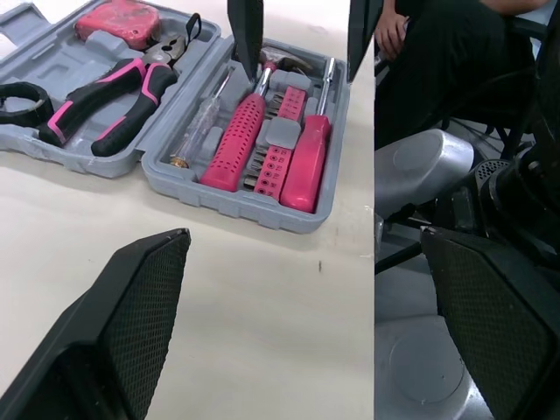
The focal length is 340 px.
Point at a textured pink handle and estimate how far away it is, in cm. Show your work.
Position in the image: (236, 145)
Edges: (223, 135), (251, 150)
Span in the image = √((251 - 223)² + (150 - 135)²) = 32 px
Actual span ≈ 2.2 cm
Distance from the camera = focal length × actual span / span in the image = 340 × 2.2 / 32 = 23.4 cm
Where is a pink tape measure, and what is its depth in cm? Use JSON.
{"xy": [118, 20], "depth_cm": 29.4}
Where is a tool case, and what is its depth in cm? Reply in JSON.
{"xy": [262, 210], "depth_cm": 20.1}
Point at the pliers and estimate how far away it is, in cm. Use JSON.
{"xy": [138, 114], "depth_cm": 23.2}
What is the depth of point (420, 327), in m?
0.262
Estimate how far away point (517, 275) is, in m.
0.066
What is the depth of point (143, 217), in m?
0.206
